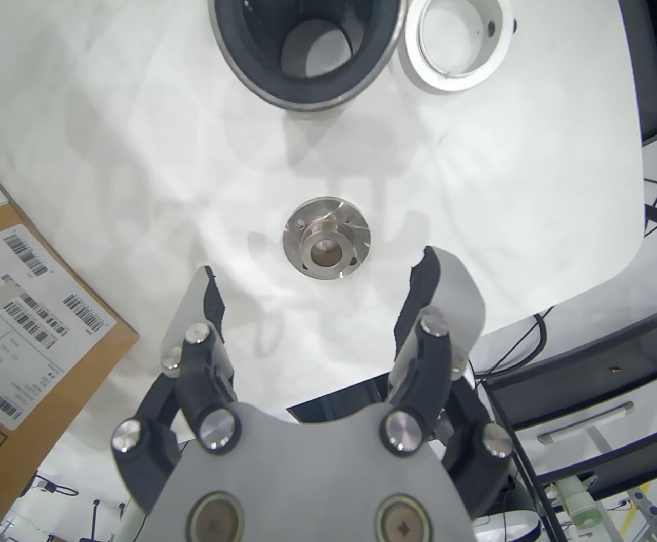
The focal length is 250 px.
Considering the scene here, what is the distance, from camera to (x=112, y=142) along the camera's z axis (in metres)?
0.143

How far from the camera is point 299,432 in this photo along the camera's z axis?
0.188 feet

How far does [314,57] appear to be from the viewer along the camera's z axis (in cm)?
11.8

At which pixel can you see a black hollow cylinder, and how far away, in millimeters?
(256,61), 67 millimeters

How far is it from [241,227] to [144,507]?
0.139m

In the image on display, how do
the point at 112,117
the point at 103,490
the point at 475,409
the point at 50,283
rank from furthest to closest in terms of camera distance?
the point at 103,490
the point at 50,283
the point at 112,117
the point at 475,409

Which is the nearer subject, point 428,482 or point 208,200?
point 428,482

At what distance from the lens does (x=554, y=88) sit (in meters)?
0.114

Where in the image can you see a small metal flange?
(326,247)

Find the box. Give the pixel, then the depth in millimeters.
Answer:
(46, 318), 159 millimeters

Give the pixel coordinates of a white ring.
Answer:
[453,77]

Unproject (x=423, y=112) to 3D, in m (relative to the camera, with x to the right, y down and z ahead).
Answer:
(0.056, -0.080, 0.125)

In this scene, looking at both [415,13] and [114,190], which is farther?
[114,190]

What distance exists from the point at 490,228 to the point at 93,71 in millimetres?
254

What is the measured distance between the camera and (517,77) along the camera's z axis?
0.113m

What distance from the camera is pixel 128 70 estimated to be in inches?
4.91

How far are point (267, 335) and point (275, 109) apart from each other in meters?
0.167

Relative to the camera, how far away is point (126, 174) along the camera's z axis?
152 mm

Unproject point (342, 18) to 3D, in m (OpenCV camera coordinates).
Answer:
(0.011, -0.106, 0.099)

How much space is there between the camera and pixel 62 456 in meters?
0.382

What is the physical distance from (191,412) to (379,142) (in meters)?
0.145
